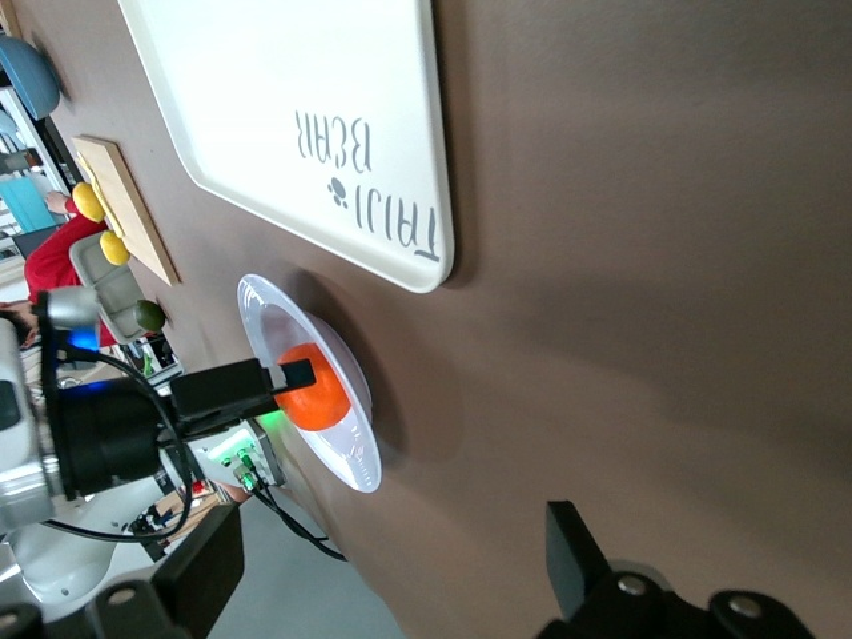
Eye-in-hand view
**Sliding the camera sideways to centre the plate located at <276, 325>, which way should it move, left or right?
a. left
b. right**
a. left

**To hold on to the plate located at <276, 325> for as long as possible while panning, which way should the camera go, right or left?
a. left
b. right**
a. left

